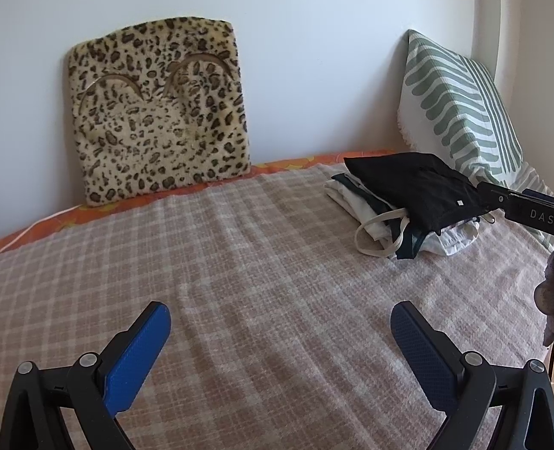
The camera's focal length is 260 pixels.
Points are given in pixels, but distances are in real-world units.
pixel (491, 111)–pixel (396, 238) distance = 873 millimetres.
pixel (396, 238) range from camera = 321 millimetres.
camera range to pixel (491, 111) = 683 millimetres.
